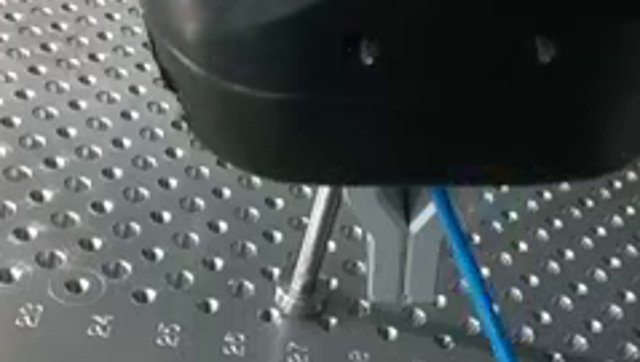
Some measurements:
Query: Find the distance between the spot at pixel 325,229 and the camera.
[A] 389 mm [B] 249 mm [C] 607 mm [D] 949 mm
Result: B
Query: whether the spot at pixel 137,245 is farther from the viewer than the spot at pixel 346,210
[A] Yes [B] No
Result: B
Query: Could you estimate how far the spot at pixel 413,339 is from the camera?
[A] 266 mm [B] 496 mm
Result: A
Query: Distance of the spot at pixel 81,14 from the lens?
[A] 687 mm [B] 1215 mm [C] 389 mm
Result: C
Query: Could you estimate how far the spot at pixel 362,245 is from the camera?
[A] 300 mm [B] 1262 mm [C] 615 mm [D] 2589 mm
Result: A
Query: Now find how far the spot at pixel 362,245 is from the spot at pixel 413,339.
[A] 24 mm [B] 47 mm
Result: B
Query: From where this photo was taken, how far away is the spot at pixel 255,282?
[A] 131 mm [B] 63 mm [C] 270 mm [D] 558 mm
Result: C
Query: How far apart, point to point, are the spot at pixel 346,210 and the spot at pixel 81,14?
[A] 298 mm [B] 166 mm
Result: B
